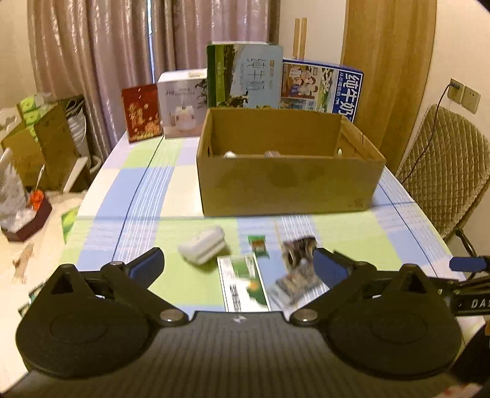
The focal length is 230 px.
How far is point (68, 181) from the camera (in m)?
1.029
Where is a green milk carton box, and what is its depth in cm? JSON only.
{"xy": [245, 75], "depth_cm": 55.6}
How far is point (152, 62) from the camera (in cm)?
123.9
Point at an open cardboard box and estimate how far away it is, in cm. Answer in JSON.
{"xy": [288, 184], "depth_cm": 37.8}
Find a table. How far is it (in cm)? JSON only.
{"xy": [153, 190], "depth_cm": 48.0}
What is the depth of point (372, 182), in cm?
38.6
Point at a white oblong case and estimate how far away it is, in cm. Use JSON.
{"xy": [204, 249], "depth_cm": 31.1}
